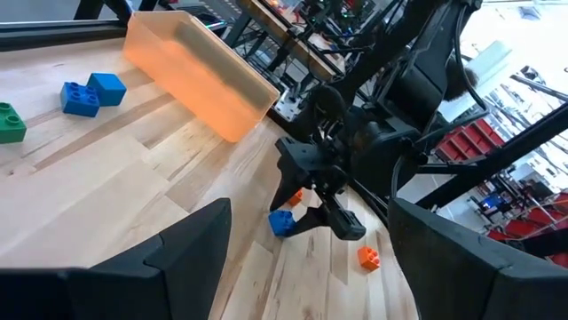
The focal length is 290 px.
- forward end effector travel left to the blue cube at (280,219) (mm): 273
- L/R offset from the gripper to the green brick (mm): left by 253
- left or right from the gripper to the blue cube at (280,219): left
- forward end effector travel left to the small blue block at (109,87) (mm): 260
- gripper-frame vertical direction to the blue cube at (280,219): down
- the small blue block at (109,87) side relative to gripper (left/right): left
